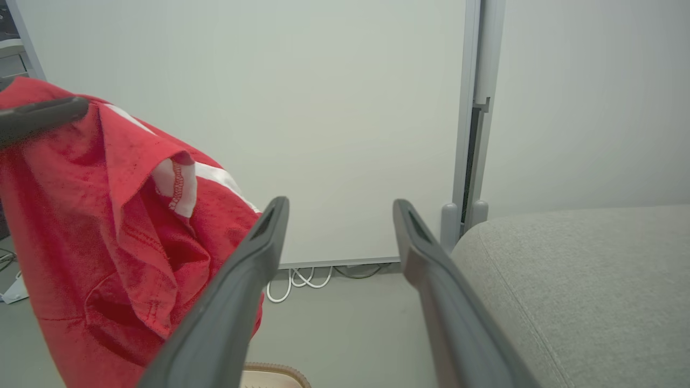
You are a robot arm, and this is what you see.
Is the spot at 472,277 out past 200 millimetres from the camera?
yes
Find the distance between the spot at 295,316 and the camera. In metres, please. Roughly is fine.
0.70 metres
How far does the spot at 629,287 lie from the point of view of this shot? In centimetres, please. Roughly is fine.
25 centimetres
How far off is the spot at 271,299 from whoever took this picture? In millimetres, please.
749 millimetres
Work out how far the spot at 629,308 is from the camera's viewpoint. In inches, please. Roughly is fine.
9 inches
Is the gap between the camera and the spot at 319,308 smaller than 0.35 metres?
no
